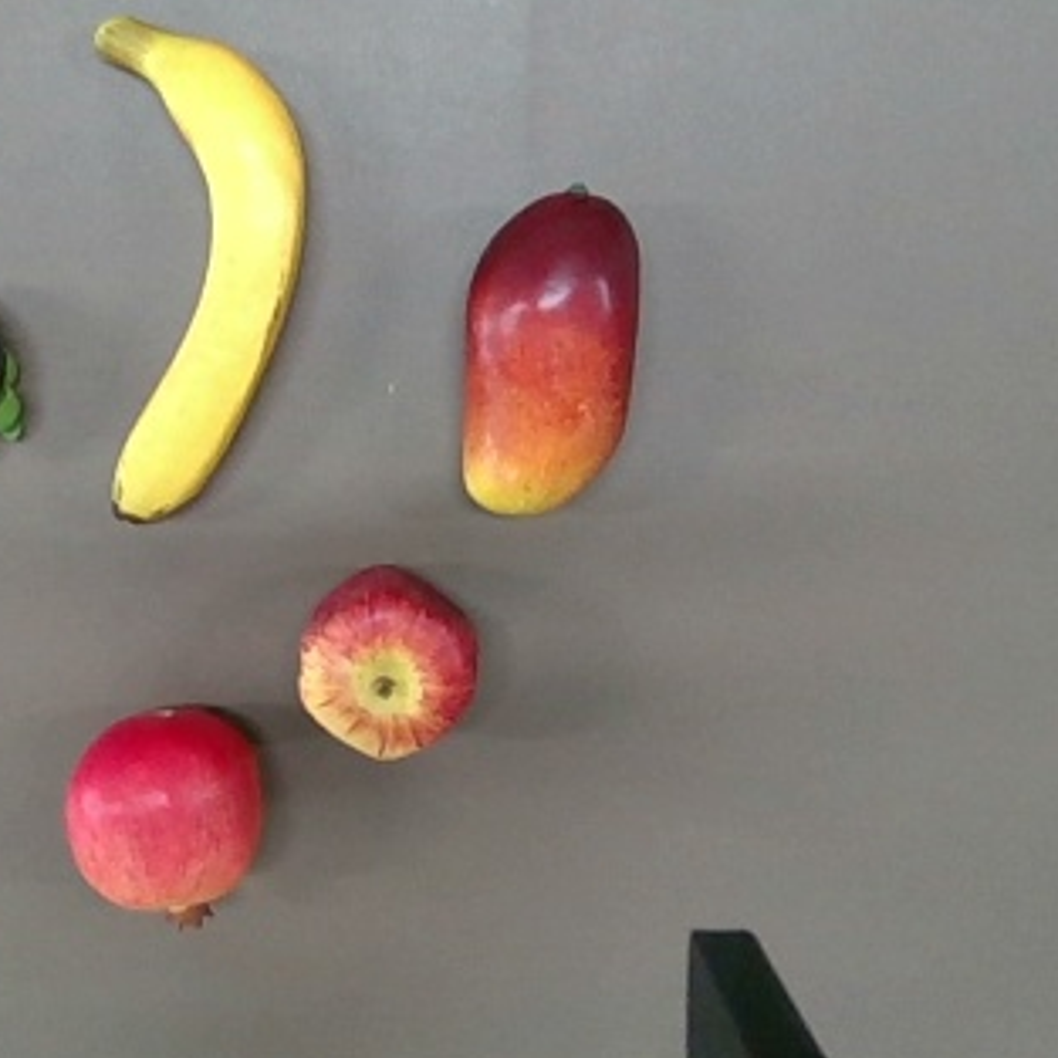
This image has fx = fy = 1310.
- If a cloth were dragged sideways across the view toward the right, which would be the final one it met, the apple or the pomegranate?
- the apple
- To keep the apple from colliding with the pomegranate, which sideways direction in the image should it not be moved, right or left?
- left
